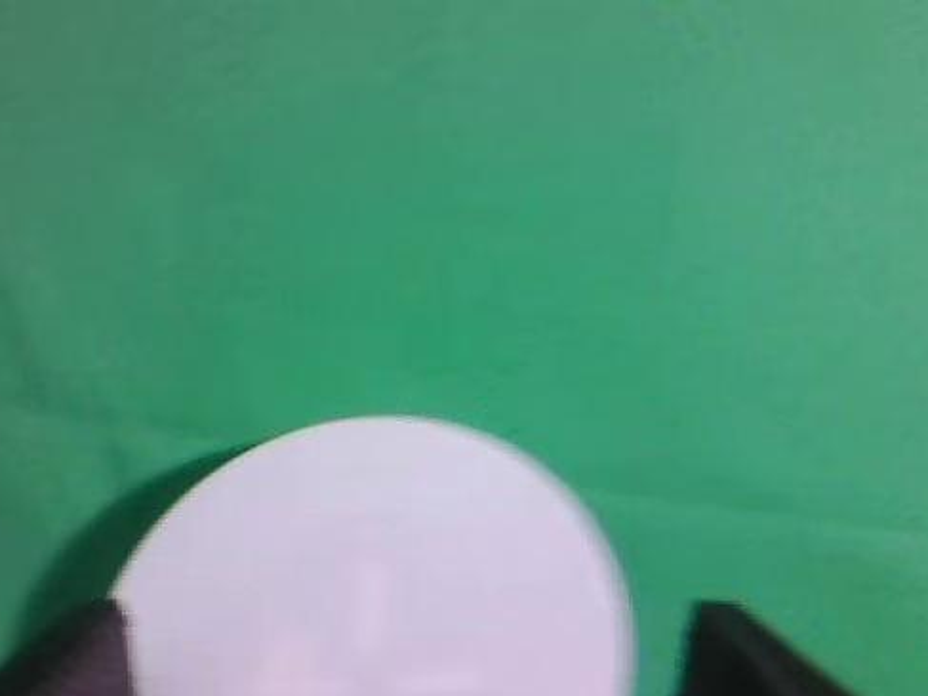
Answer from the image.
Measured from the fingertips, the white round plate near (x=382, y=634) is 9.7 cm away.
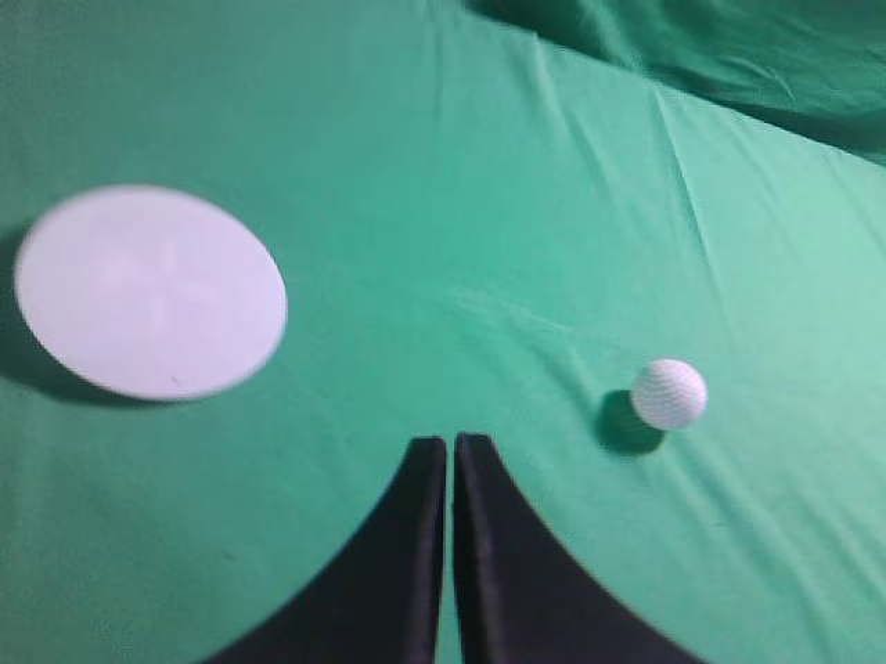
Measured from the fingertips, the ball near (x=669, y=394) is 27.7 cm away.
